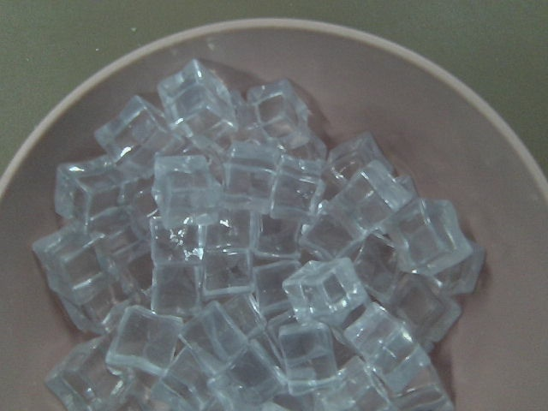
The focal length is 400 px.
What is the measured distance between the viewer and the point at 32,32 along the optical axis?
24.2cm

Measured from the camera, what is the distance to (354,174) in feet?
0.539

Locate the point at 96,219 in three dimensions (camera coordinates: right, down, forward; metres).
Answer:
(-0.068, 0.005, 0.153)

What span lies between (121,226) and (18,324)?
49 mm

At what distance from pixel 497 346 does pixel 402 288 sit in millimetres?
42

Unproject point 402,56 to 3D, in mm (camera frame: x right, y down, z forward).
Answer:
(42, -50, 131)

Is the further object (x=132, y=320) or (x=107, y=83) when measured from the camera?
(x=132, y=320)

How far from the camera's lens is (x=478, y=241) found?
164mm

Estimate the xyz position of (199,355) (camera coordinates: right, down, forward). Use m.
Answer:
(-0.029, 0.059, 0.158)

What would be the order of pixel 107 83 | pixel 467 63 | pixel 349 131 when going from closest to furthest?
1. pixel 107 83
2. pixel 349 131
3. pixel 467 63

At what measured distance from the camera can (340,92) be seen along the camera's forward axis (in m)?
0.161

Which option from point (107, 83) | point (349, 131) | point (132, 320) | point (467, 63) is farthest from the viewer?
point (467, 63)

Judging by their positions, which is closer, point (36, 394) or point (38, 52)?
point (36, 394)

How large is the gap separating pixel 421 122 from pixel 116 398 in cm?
16.2

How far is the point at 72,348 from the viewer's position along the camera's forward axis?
157 mm

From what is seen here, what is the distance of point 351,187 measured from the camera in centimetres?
16.3

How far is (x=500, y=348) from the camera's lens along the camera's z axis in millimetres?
156

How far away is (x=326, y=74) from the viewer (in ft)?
0.503

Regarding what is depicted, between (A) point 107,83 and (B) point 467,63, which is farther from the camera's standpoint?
(B) point 467,63

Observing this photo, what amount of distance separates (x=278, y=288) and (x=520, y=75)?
0.190m

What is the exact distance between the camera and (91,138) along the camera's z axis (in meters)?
0.142

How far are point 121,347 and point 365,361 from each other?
0.319 ft

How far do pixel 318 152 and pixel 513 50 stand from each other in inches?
5.78
